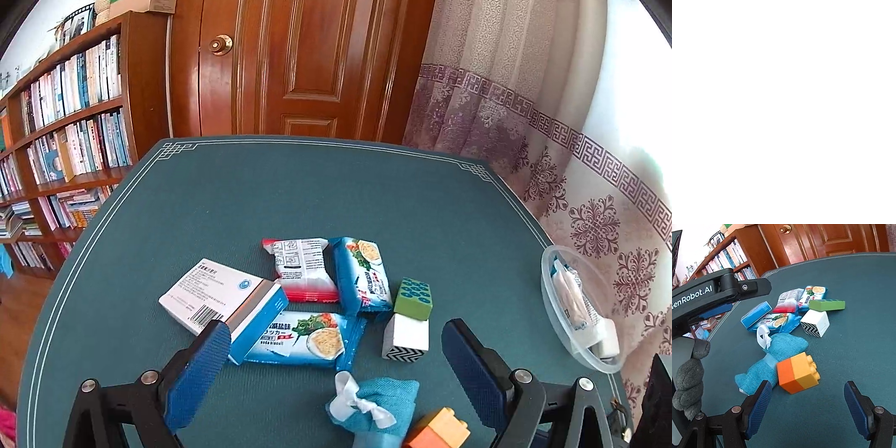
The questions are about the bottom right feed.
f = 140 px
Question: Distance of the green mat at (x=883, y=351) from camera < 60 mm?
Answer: no

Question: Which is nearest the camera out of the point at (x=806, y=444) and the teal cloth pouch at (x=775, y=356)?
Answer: Between the point at (x=806, y=444) and the teal cloth pouch at (x=775, y=356), the one that comes first in depth is the point at (x=806, y=444).

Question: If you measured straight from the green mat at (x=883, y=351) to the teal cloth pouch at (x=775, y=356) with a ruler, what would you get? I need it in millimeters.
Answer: In the real scene, the green mat at (x=883, y=351) and the teal cloth pouch at (x=775, y=356) are separated by 140 mm, point to point.

